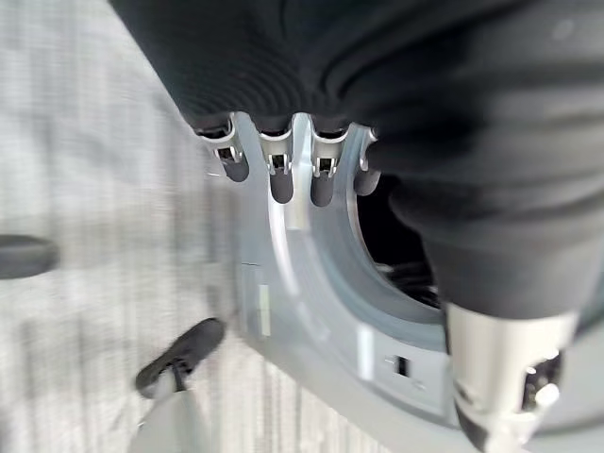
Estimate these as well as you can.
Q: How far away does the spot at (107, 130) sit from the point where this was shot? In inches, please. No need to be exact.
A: 19 in, roughly.
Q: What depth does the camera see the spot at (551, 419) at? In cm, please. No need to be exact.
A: The depth is 20 cm.
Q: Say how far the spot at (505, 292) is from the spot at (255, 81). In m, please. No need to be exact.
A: Around 0.07 m, point to point.
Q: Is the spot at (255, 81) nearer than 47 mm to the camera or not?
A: No.
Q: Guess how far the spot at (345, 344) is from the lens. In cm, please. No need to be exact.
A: 35 cm.
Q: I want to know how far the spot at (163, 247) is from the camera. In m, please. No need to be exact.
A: It's about 0.53 m away.
